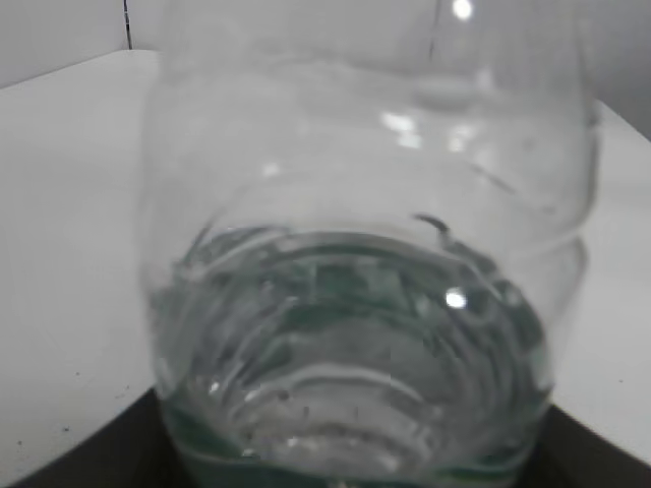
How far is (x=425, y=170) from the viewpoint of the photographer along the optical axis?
36.4 centimetres

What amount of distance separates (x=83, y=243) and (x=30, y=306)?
0.050 meters

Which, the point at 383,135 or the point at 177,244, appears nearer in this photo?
the point at 177,244

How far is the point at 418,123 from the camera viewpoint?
1.465 ft

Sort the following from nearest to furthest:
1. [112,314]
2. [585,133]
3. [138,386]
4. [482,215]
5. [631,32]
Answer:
[138,386]
[112,314]
[482,215]
[585,133]
[631,32]

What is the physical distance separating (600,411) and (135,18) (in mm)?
624

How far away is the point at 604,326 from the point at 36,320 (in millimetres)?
239

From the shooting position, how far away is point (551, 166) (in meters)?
0.388

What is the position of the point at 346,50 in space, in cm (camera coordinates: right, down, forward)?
(2.0, -17.5, 49.5)

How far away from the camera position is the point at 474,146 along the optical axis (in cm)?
41.1

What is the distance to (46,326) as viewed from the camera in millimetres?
199

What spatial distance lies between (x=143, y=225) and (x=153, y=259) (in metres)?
0.035

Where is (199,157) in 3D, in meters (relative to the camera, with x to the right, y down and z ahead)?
(-0.088, -0.049, 0.352)

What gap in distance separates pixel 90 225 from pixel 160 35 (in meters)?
0.422

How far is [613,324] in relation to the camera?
22.5 centimetres

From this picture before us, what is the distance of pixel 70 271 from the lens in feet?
0.755

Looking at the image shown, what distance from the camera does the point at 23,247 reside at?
24.3 centimetres

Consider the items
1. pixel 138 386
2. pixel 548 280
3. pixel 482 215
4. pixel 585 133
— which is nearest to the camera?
pixel 138 386

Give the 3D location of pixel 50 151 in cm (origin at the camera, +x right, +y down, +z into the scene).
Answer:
(-18.6, -5.1, 34.2)

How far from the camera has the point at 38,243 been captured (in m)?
0.248

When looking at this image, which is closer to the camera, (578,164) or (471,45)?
(578,164)

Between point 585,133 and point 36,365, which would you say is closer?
point 36,365
